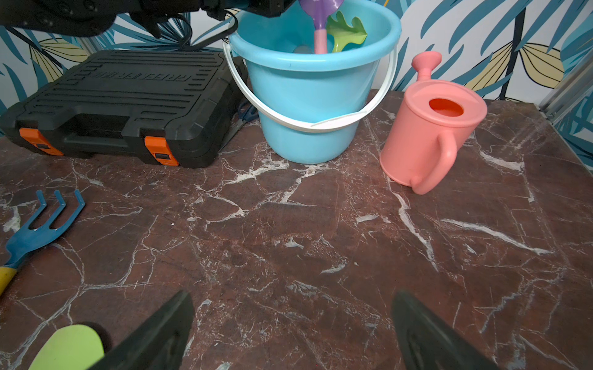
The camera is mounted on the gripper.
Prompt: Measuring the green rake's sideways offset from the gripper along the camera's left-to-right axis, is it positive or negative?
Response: positive

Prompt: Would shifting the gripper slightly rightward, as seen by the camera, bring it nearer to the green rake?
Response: yes

